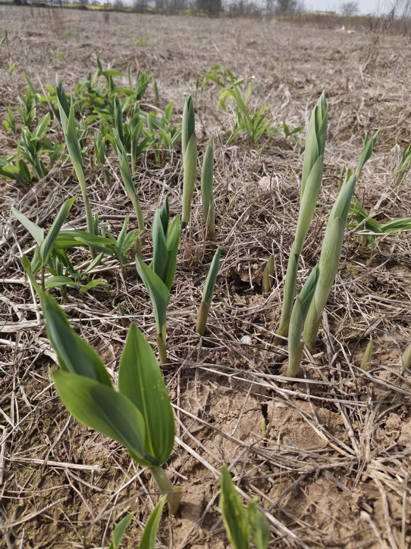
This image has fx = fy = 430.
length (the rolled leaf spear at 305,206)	195 millimeters
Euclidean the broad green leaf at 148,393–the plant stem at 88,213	244 millimeters
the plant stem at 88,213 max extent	86 millimeters
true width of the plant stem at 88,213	6 millimeters
